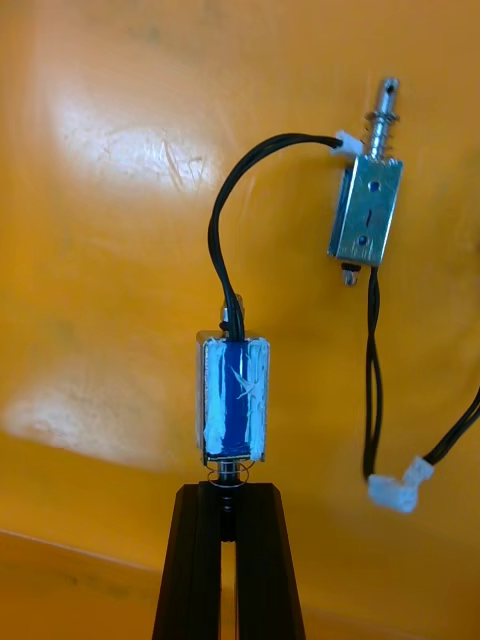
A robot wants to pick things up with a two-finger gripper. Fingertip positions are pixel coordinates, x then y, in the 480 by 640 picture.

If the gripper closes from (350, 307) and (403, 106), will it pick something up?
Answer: Yes

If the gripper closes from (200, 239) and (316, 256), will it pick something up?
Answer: No

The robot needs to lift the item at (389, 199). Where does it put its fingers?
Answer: [[299, 199], [419, 220]]

